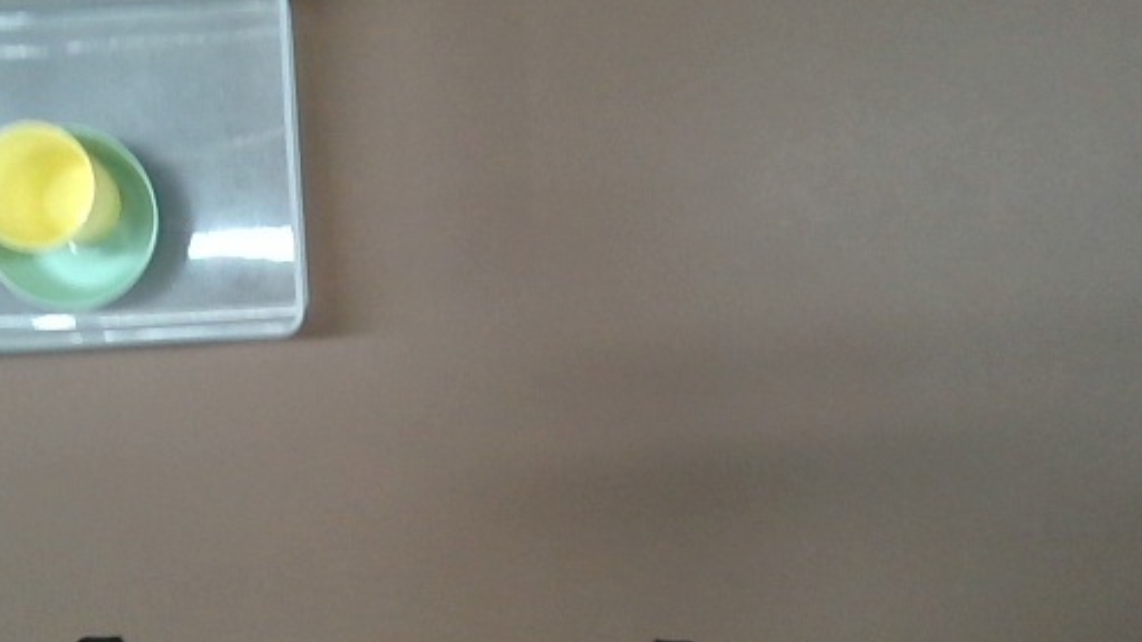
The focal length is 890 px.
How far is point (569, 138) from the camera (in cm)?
63.5
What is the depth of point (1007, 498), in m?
0.664
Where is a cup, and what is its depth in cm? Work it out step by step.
Position in the image: (42, 193)
Edges: (31, 122), (54, 248)
Span in the image = √((54 − 31)² + (248 − 122)²) = 128 px
Actual span ≈ 7.9 cm
Depth = focal length × actual span / span in the image = 890 × 7.9 / 128 = 54.9 cm
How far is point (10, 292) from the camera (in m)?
0.636
